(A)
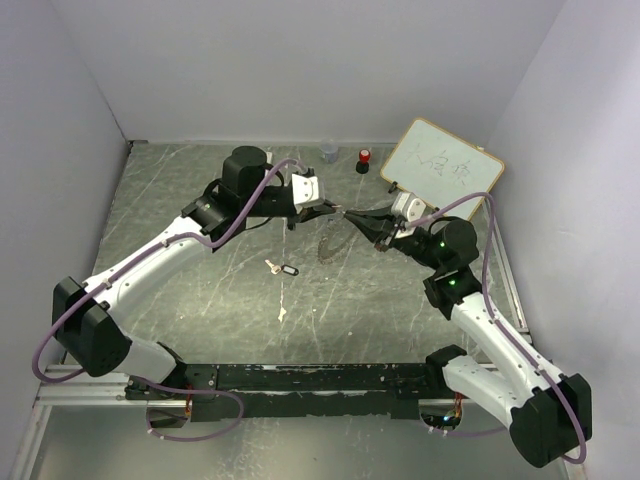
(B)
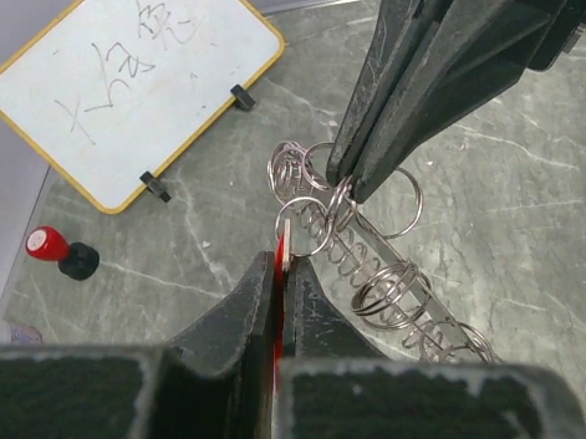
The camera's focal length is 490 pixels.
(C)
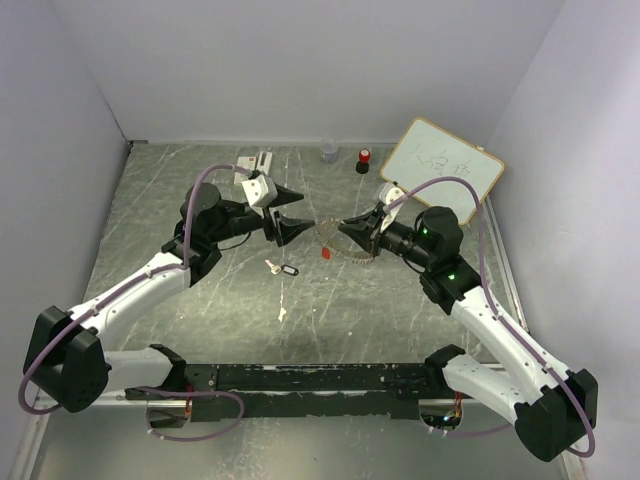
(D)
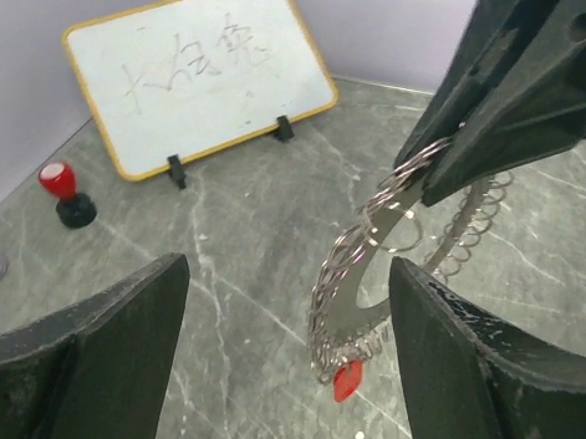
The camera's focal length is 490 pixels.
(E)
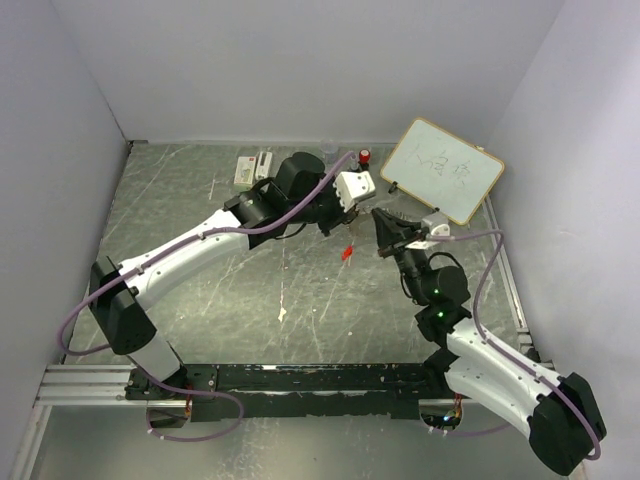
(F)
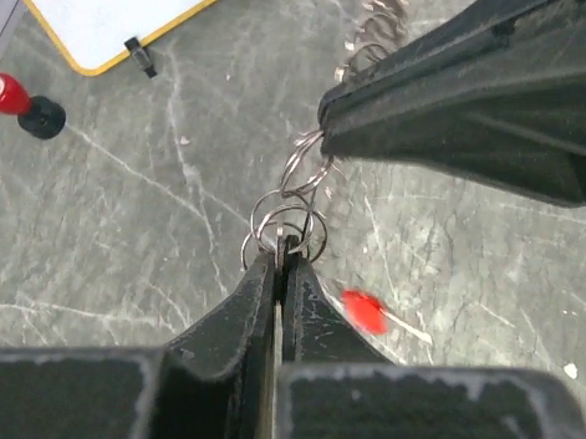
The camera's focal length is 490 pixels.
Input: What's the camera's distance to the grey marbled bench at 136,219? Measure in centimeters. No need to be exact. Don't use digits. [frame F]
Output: forty-seven centimetres
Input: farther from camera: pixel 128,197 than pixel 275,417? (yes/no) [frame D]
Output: yes
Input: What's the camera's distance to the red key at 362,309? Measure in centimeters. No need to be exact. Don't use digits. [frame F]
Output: forty centimetres
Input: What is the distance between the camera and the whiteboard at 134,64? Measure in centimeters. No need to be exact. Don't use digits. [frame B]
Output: fifty-seven centimetres
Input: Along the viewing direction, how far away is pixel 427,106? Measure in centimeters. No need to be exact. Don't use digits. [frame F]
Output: eleven centimetres
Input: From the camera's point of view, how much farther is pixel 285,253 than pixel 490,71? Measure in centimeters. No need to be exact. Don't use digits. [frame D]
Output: thirty-three centimetres
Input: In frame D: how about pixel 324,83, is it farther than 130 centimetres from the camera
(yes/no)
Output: no
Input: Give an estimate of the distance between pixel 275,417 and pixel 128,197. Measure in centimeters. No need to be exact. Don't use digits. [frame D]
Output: thirty-three centimetres
